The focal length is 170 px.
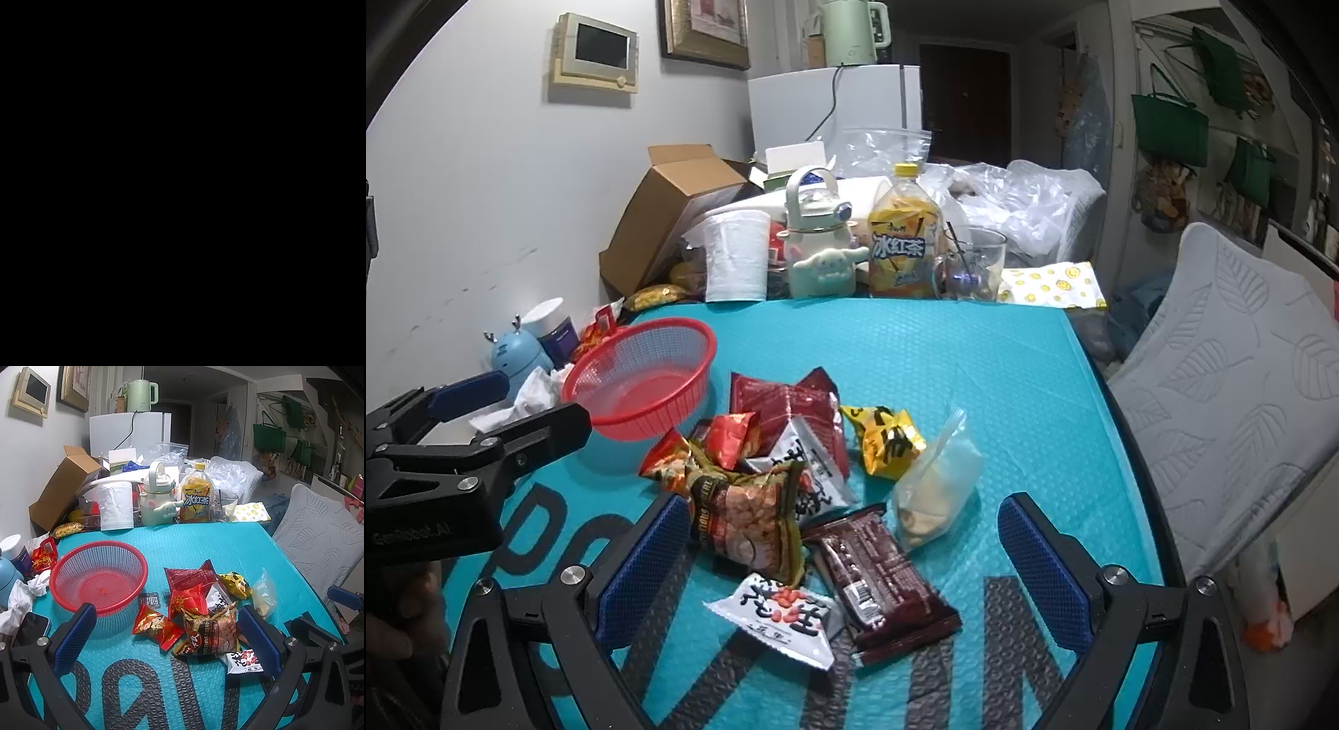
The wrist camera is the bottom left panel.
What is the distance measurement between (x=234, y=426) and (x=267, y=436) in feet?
1.68

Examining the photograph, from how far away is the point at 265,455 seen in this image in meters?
1.72

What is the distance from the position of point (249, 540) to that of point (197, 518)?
167mm

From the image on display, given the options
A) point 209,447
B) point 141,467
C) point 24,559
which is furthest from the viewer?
point 209,447

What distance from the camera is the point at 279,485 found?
1.98 meters

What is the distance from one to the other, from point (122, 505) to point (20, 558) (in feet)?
0.96

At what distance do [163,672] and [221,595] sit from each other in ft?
0.48

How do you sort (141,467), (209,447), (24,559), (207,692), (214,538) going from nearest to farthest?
(207,692) < (24,559) < (214,538) < (141,467) < (209,447)

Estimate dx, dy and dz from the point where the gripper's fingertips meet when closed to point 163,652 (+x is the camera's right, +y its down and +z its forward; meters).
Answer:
(-0.012, 0.113, 0.090)

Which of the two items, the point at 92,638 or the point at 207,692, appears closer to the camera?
the point at 207,692

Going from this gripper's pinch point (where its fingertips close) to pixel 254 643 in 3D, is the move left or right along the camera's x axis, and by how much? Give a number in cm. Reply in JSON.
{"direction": "right", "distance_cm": 5.7}

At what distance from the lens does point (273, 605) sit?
27.5 centimetres

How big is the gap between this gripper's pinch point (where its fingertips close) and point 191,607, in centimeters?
11.2

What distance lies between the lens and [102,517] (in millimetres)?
425

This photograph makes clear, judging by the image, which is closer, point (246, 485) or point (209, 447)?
point (246, 485)

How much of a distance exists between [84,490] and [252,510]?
57.5 cm

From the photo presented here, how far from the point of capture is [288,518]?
66.7 centimetres

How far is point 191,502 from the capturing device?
48.9 centimetres

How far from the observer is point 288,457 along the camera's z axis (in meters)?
1.85

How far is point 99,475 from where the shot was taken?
0.58m

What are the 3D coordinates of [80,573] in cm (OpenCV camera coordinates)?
(-21.0, 5.3, 31.1)

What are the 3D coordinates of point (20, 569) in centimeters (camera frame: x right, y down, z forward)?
(-35.3, 4.3, 25.3)

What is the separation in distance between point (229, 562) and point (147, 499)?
0.878 ft

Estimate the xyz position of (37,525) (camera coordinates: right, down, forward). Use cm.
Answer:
(-46.9, -8.2, 41.5)

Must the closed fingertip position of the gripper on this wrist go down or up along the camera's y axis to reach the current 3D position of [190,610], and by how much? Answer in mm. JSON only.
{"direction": "down", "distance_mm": 45}

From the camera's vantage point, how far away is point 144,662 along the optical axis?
20.2 centimetres

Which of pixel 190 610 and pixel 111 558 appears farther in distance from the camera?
pixel 111 558
